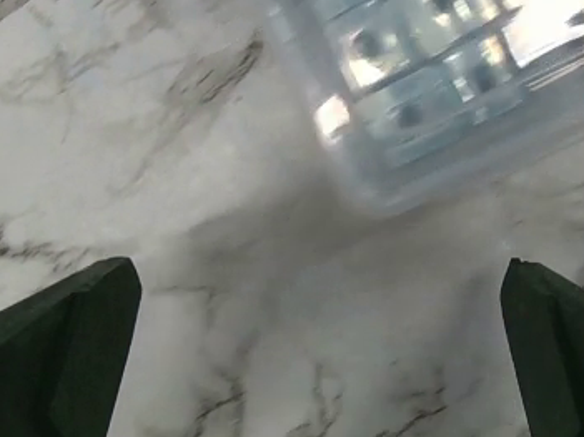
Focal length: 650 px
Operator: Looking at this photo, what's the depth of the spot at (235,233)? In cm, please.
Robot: The spot at (235,233) sits about 17.7 cm away.
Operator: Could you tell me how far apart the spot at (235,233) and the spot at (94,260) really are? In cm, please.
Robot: That's roughly 4.2 cm.
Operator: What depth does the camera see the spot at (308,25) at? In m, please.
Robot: Roughly 0.165 m from the viewpoint.
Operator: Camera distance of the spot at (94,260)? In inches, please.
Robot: The camera is 7.3 in from the spot at (94,260).
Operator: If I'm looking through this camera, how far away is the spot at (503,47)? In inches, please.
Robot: 6.1 in or so.
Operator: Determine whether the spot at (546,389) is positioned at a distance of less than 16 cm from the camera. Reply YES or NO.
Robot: YES
